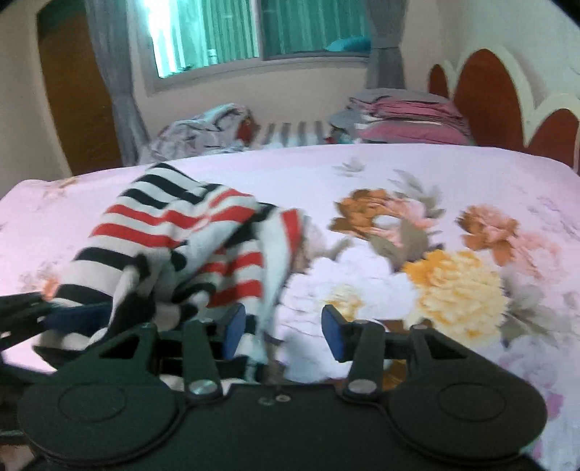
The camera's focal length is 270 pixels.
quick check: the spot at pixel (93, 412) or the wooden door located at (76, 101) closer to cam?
Closer: the spot at pixel (93, 412)
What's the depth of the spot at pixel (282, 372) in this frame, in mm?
Approximately 183 mm.
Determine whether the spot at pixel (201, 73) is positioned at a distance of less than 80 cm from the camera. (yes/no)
No
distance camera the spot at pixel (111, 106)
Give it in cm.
160.5 cm.
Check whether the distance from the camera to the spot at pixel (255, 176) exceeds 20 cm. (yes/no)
Yes
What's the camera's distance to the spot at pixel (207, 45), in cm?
Its depth is about 147.4 cm.
